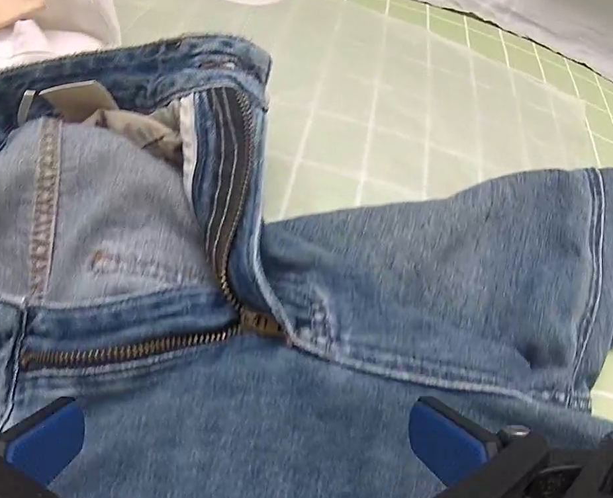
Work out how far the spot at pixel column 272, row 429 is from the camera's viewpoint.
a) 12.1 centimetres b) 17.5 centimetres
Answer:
b) 17.5 centimetres
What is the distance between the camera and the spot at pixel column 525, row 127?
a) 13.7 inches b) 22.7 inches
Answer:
a) 13.7 inches
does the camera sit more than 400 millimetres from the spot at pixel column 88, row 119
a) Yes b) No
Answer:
b) No
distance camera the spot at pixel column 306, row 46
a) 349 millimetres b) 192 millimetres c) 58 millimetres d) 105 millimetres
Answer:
a) 349 millimetres
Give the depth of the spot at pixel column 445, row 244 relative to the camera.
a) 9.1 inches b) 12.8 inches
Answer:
a) 9.1 inches
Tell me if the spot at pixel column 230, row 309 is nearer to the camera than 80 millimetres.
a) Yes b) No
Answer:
b) No
